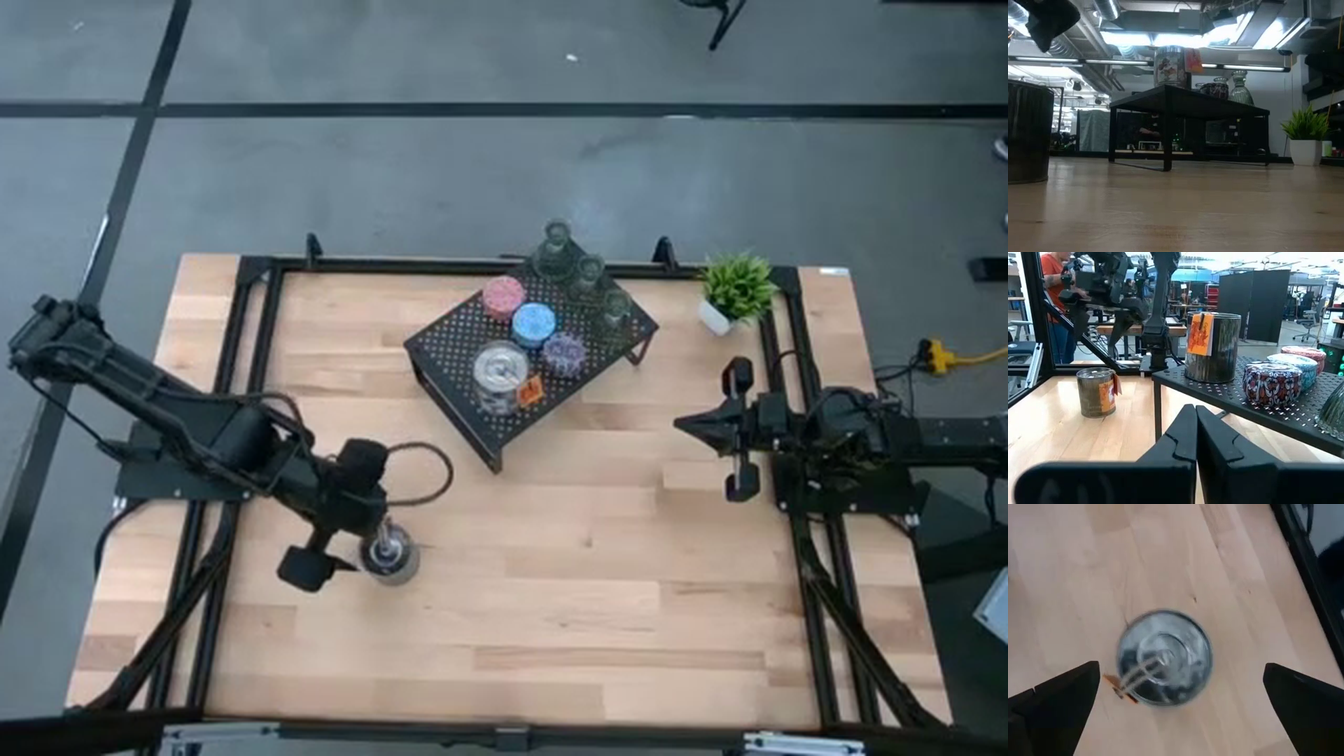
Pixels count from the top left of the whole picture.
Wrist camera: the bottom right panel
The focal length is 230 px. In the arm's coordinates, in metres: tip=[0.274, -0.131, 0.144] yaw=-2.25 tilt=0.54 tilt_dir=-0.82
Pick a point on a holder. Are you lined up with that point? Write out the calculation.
Holder: pixel (1165, 658)
Going straight down, the gripper lands at: (1166, 673)
Error right in the image ≈ -0.002 m
Error up in the image ≈ 0.012 m
Image right, in the arm's axes = (cos(yaw), sin(yaw)) = (cos(-2.25), sin(-2.25)) = (-0.628, -0.778)
Image up, in the arm's axes = (-sin(yaw), cos(yaw)) = (0.778, -0.628)
Move = error right × image right + error up × image up = -0.002 × (-0.628, -0.778) + 0.012 × (0.778, -0.628) = (0.011, -0.006) m
Target = tip + move = (0.274, -0.131) + (0.011, -0.006) = (0.285, -0.137) m
Length of the move = √(0.011² + (-0.006)²) = 0.013 m
Lined up (within 0.02 m)? 0.013 < 0.02, so yes
